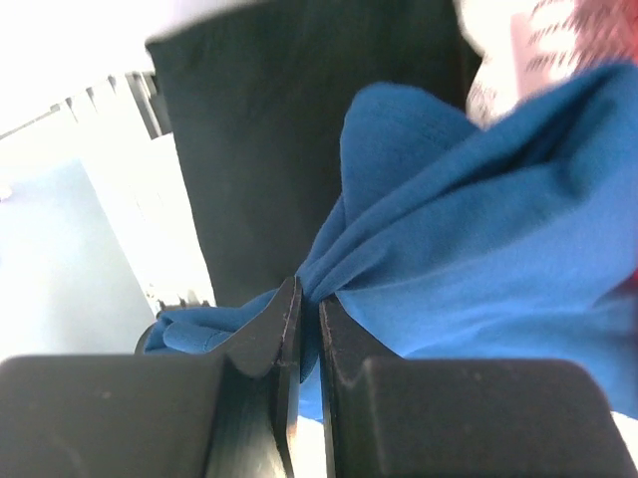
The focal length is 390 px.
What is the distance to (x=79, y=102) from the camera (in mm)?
338

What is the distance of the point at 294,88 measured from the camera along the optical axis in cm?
23.7

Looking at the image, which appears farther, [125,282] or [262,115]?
[125,282]

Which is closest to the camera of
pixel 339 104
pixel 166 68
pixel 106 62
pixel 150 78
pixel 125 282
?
pixel 339 104

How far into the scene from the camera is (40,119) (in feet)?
1.203

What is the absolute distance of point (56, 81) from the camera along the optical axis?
29.3 cm

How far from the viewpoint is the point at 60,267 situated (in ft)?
1.466

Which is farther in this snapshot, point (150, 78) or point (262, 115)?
point (150, 78)

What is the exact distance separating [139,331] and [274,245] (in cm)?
24.3

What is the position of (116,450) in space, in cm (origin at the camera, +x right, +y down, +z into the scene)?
(-1.5, 1.6, 2.9)

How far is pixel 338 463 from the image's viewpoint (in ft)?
0.238

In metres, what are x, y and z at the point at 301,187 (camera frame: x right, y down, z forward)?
(-0.006, -0.036, 0.260)

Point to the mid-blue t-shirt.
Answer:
[478,250]

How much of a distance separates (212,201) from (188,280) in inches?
4.50

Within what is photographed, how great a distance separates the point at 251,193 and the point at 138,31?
122 mm

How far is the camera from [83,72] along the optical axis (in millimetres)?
287

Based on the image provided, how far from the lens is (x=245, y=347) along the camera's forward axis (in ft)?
0.275

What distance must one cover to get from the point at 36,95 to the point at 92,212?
0.117m
